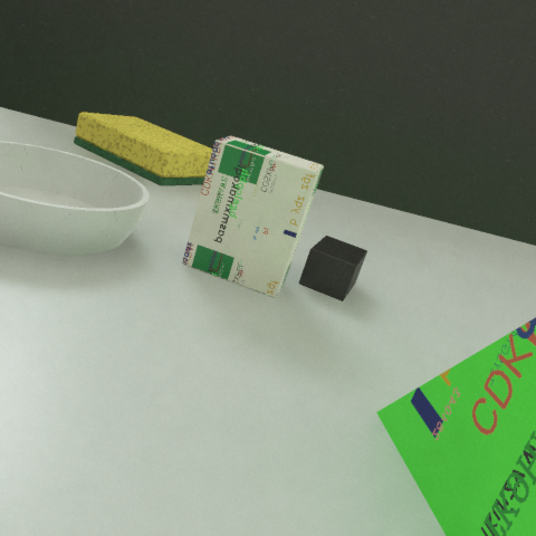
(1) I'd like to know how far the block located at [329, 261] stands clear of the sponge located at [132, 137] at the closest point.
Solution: 13.8 centimetres
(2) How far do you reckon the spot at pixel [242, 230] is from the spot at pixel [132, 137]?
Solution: 19.0 centimetres
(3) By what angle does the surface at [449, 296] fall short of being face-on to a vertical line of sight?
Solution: 0 deg
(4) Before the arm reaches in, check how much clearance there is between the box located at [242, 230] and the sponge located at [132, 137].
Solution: 12.2 centimetres
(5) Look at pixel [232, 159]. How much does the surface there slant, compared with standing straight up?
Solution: 0 deg
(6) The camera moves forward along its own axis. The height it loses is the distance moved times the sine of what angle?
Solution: 19 deg
